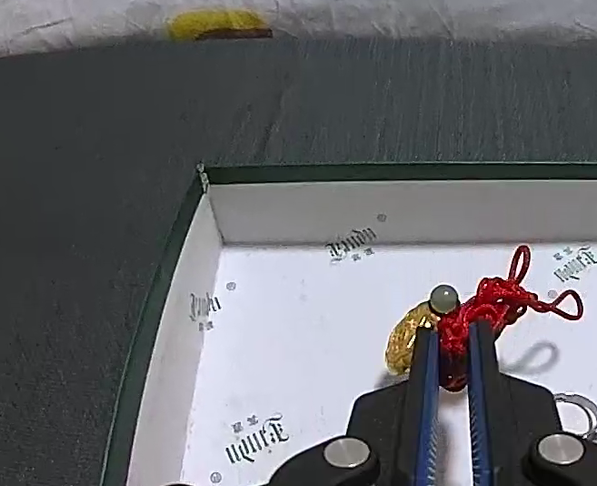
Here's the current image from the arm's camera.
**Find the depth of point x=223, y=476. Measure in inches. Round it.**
about 6 in

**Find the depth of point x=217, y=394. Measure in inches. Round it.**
about 6 in

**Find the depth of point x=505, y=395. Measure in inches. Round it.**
about 3 in

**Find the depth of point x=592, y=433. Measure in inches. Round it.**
about 5 in

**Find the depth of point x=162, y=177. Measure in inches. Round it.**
about 10 in

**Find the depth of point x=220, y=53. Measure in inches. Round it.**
about 13 in

